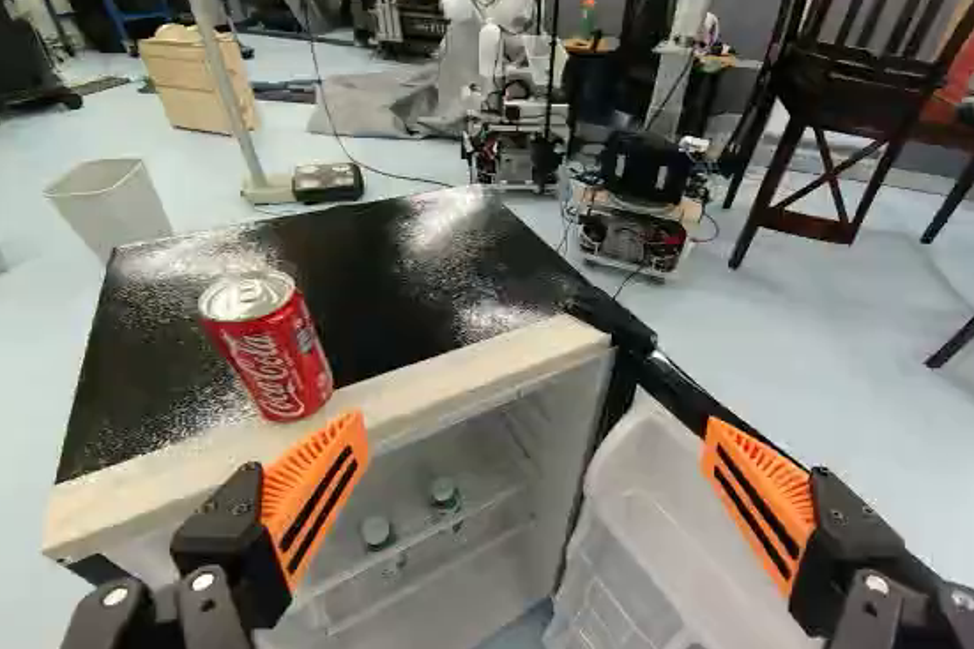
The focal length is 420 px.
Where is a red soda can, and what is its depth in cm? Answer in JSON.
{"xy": [266, 347], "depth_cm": 27.2}
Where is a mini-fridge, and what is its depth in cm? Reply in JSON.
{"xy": [488, 271], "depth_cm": 48.8}
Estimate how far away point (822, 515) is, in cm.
11.8
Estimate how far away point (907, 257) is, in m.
2.24
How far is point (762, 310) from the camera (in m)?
1.80
